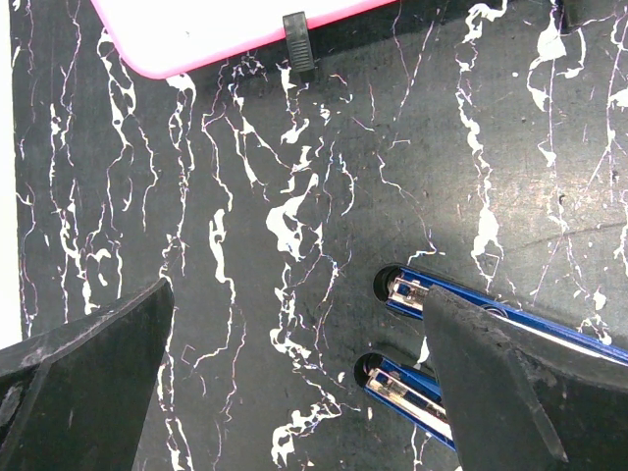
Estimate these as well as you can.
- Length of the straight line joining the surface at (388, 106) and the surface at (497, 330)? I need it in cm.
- About 19.7 centimetres
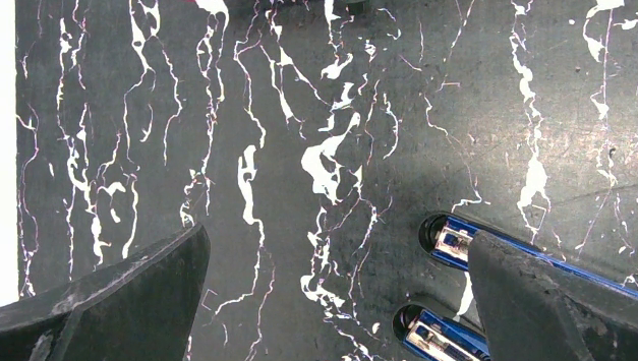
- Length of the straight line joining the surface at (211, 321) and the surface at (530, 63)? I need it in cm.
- About 26.2 centimetres
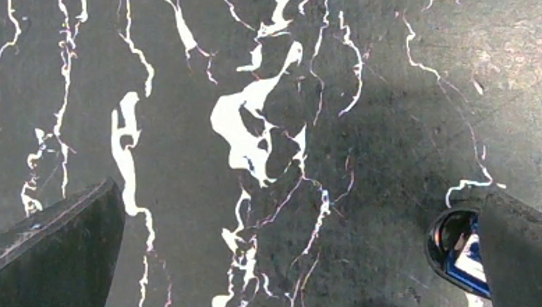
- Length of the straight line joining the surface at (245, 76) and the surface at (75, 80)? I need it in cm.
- About 7.7 centimetres
